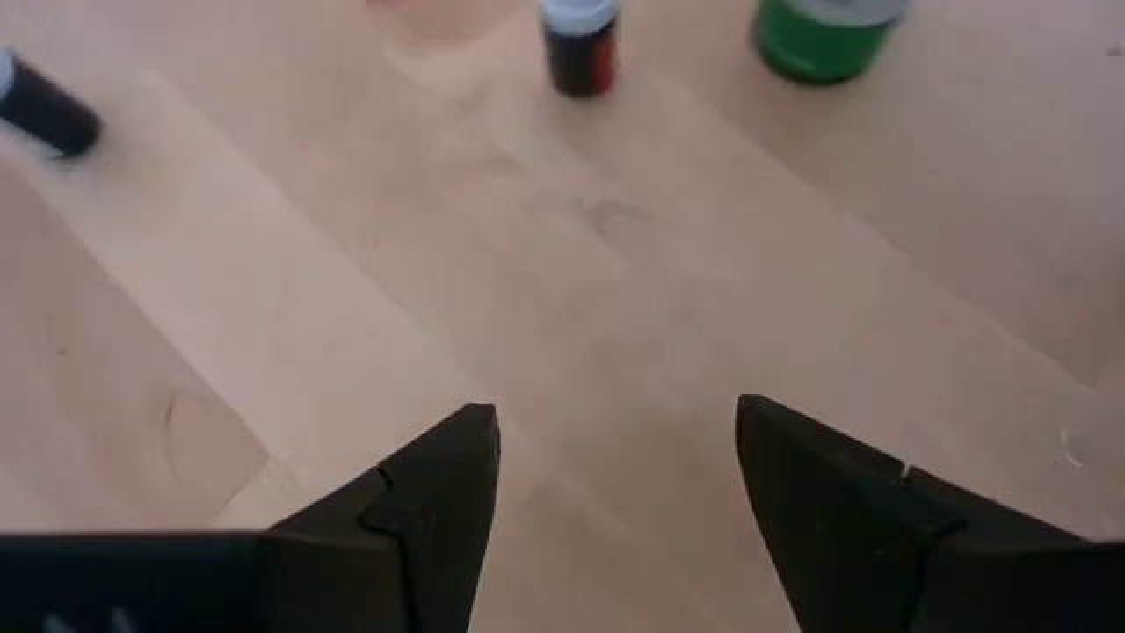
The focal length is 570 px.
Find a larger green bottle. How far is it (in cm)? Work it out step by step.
Location: (818, 36)
Endpoints: (754, 41), (883, 41)
Size in pixels = 883 − 754 = 129 px
Actual size ≈ 3.1 cm
Distance = focal length × actual size / size in pixels = 570 × 3.1 / 129 = 13.7 cm
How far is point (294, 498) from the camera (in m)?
0.13
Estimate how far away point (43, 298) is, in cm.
14.9
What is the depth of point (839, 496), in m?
0.07
